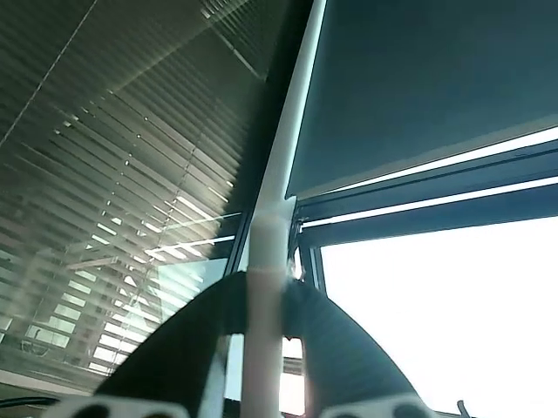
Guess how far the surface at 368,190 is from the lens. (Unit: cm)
97.3 cm, roughly.

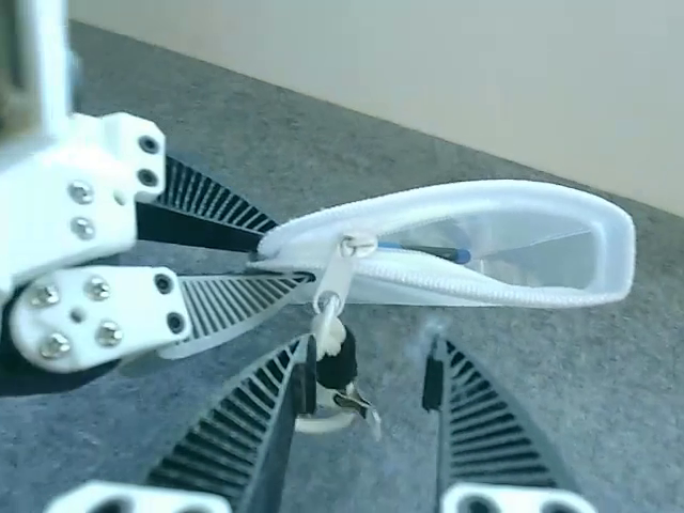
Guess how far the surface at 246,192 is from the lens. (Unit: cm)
40.9 cm, roughly.

